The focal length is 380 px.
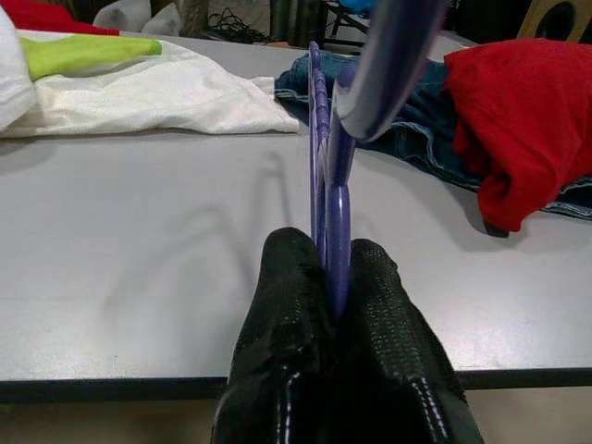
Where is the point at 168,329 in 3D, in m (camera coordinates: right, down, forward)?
(-0.058, 0.050, 0.173)

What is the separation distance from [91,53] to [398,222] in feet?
1.145

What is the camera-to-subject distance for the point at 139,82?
39.3cm

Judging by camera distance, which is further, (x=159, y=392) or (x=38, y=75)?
(x=38, y=75)

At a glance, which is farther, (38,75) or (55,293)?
(38,75)

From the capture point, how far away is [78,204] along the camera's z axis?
0.782 feet

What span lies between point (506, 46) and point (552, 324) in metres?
0.273

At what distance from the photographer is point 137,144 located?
0.316 metres

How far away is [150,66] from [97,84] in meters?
0.075

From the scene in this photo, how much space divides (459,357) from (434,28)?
17.5 centimetres

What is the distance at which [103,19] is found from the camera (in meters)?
1.162

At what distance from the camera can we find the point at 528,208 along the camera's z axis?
0.261 m

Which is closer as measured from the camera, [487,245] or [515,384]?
[515,384]

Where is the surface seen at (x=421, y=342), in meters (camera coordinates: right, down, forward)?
(0.020, 0.019, 0.060)

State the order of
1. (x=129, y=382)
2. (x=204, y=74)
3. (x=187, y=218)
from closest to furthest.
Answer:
(x=129, y=382), (x=187, y=218), (x=204, y=74)

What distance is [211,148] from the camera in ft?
1.084

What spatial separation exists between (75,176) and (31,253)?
0.084 meters

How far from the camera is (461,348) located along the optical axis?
186 millimetres

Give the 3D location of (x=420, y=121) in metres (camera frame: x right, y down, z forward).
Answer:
(0.136, -0.109, 0.407)

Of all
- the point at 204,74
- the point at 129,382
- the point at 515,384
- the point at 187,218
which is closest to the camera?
the point at 129,382

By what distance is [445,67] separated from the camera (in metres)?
0.420

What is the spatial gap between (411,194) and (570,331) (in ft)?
0.469

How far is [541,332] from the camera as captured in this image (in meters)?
0.201
